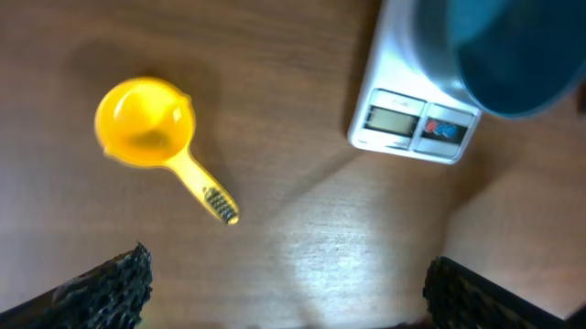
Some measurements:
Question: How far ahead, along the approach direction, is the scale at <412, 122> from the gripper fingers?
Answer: 232 mm

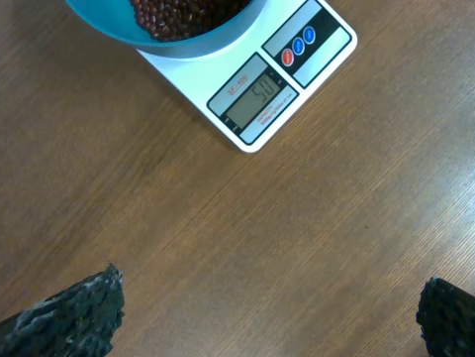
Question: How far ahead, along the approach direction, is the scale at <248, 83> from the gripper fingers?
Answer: 232 mm

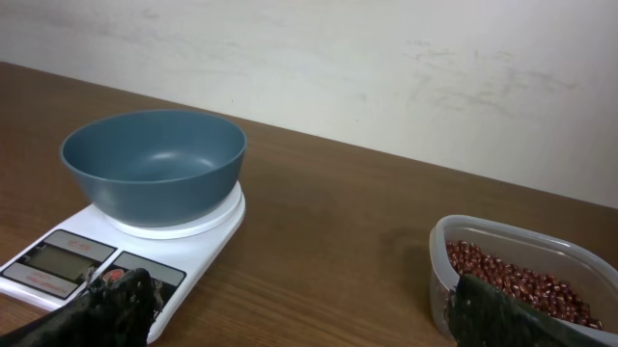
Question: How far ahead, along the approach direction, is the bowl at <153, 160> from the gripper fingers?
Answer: 279 mm

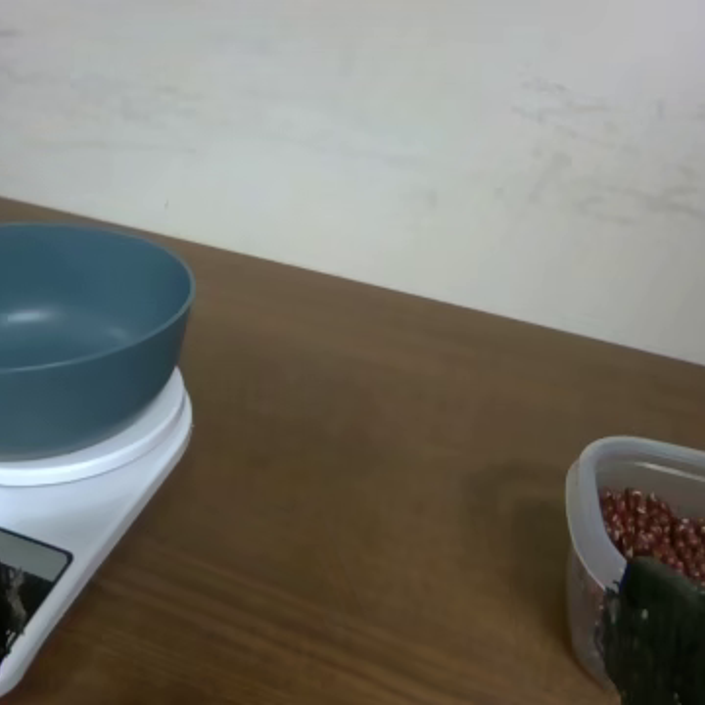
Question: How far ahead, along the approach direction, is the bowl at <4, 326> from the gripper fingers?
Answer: 279 mm

